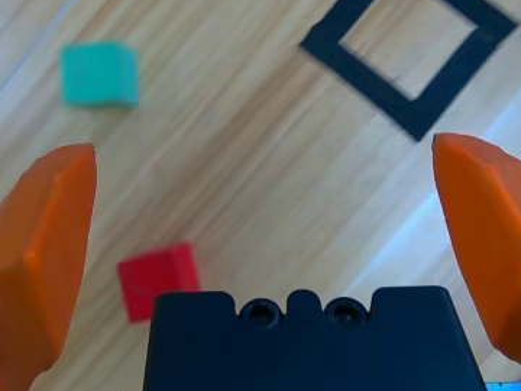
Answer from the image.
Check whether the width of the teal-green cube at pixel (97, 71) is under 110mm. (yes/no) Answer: yes
